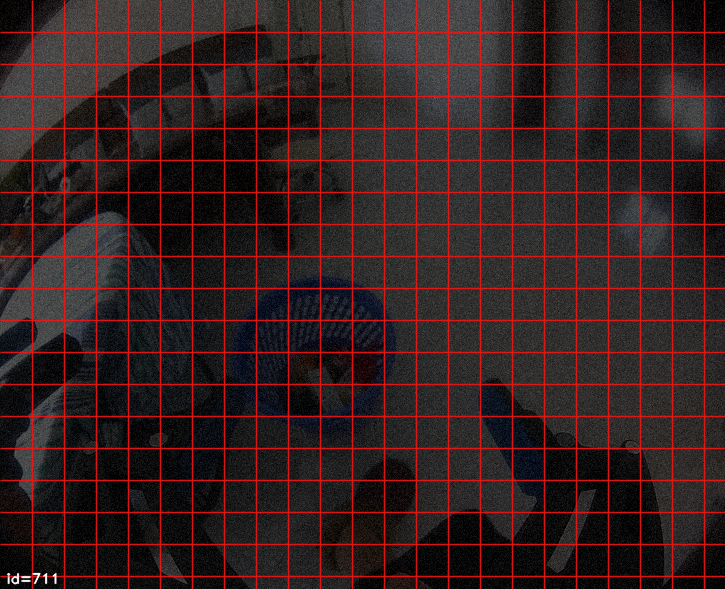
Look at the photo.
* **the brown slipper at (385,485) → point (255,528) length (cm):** 31
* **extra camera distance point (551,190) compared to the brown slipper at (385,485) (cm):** 72
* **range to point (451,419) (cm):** 55
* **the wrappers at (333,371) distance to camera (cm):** 58
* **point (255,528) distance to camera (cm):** 42
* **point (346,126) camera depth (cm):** 177
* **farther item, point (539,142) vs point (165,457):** point (539,142)
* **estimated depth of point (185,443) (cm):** 6
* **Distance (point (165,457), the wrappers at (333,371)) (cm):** 53
